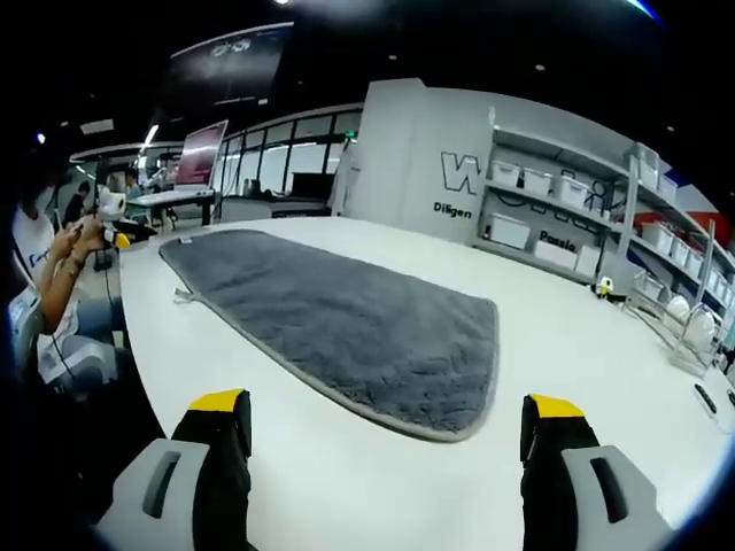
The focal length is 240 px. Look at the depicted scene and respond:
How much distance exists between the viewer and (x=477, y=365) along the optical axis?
22.9cm

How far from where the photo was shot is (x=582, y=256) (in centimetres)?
173.8

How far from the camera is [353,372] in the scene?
19.7cm

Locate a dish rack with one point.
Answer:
(678,316)

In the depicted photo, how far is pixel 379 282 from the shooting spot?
1.351ft

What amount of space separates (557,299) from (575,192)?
5.810ft

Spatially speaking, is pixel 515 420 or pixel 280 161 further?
pixel 280 161

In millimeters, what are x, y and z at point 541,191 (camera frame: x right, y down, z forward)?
(1474, -882, 1763)

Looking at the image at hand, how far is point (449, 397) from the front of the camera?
0.181 metres

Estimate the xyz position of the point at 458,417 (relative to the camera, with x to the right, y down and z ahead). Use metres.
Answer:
(0.059, 0.100, 0.161)

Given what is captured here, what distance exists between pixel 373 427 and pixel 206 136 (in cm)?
97.9

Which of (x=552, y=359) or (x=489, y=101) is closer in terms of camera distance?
(x=552, y=359)

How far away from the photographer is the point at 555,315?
1.392 feet

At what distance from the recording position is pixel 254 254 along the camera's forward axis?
45.5 centimetres

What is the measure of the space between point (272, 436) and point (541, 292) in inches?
27.49

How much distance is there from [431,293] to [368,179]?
2.806 metres

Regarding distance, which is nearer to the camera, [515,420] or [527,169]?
[515,420]

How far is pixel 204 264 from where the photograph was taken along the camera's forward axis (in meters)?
0.359
